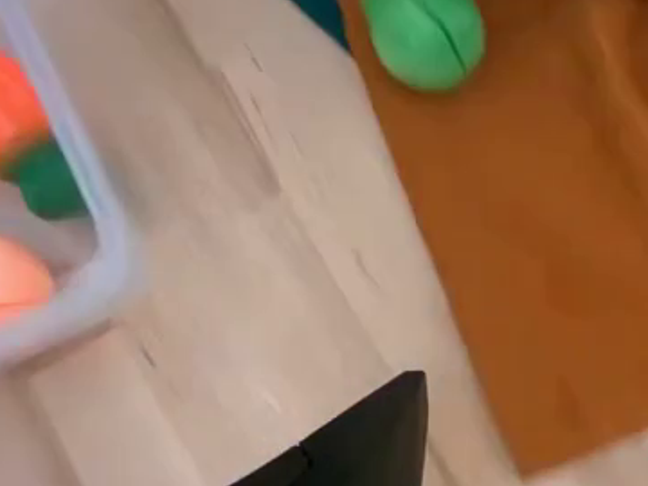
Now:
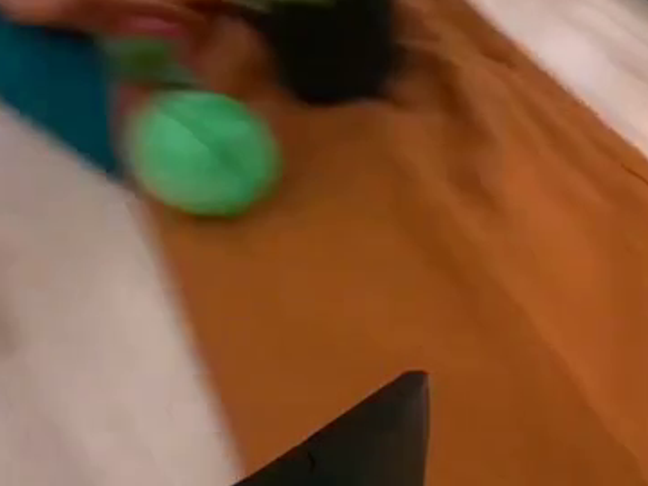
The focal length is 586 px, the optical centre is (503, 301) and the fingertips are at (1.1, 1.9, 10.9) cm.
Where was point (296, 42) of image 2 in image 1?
out of view
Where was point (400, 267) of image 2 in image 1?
[582, 161]
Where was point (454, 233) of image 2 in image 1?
[630, 134]
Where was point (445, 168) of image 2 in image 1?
[628, 60]
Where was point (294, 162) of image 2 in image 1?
[496, 41]
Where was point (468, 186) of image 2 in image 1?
[646, 84]
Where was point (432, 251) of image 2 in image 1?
[610, 149]
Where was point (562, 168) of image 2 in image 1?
out of view
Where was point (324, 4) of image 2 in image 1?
out of view
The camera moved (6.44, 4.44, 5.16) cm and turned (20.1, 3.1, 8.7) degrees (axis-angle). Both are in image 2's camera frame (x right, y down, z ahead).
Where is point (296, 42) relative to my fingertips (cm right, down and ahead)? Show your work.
Same point in image 1: out of view, so can't triangulate
Depth ≈ 26.4 cm
Right of the camera ≈ -9.4 cm
Down from the camera ≈ -11.8 cm
Offset = (right, down, depth) - fingertips = (-9.4, -11.8, 26.4) - (1.1, 1.9, 10.9) = (-10.5, -13.7, 15.5) cm
Between the fingers? no
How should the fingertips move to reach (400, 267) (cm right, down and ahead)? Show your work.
Same point in image 1: (582, 161)
Lens distortion: small
Without the rotation = (582, 161) rotated by (-20.1, -3.1, -8.7) degrees = (542, 361)
Disparity in x = 542 - 400 = 142 px
Pixels from centre = 542 - 503 = 39 px
Depth = (focal length * move right - pixels from centre * move ahead) / disparity = (586 * 6.44 - 39 * 5.16) / 142 = (3773.84 - 201.24) / 142 = 3572.6 / 142 = 25.2 cm
Right of the camera = (x - centre x) * depth / focal length = (400 - 503) * 25.2 / 586 = -4.4 cm
Down from the camera = (y - centre y) * depth / focal length = (267 - 301) * 25.2 / 586 = -1.5 cm
Offset = (right, down, depth) - fingertips = (-4.4, -1.5, 25.2) - (1.1, 1.9, 10.9) = (-5.5, -3.4, 14.3) cm
Between the fingers? no
